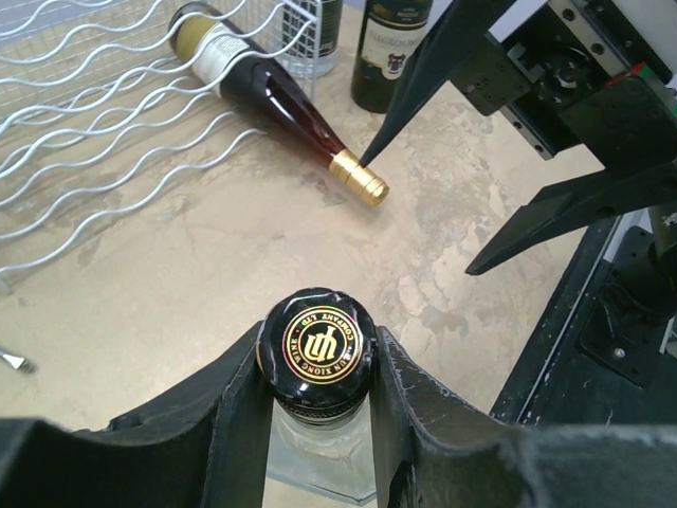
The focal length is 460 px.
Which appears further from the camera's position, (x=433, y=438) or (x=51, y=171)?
(x=51, y=171)

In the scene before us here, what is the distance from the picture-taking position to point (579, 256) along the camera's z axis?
506 millimetres

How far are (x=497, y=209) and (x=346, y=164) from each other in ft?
0.627

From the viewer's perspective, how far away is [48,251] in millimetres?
420

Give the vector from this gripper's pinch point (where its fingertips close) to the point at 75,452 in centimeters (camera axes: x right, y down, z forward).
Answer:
(-1.4, -1.1, -11.6)

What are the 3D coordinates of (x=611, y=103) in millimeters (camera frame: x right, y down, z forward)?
(127, -70, 207)

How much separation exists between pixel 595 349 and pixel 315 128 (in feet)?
1.165

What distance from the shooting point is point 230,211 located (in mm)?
476

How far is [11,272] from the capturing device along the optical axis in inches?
15.94

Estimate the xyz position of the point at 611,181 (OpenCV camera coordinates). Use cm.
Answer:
(13.6, -3.6, 22.3)

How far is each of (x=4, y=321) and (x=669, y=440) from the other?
46.1cm

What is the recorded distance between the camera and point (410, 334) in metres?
0.423

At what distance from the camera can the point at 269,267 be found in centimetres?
44.4

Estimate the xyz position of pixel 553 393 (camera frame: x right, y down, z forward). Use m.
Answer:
(0.194, 0.126, 0.405)

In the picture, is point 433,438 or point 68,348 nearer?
point 433,438

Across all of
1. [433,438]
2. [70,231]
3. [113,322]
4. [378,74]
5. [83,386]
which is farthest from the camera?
[378,74]

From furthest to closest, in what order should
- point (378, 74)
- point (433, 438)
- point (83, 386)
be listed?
point (378, 74) > point (83, 386) > point (433, 438)

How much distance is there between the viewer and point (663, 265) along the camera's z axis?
38.9 cm

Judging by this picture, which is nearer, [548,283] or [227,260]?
[227,260]

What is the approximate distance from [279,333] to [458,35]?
0.572 feet

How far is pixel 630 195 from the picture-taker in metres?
0.218

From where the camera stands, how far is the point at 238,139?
0.509 m

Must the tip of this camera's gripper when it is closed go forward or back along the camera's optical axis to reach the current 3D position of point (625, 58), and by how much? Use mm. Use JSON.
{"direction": "forward", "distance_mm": 48}

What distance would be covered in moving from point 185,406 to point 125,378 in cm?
32.9

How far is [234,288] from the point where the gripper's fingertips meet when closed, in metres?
0.293

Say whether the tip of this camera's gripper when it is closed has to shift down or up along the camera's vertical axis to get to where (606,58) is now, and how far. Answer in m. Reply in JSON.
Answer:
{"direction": "up", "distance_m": 0.113}

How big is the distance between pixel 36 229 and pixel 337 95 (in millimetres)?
382
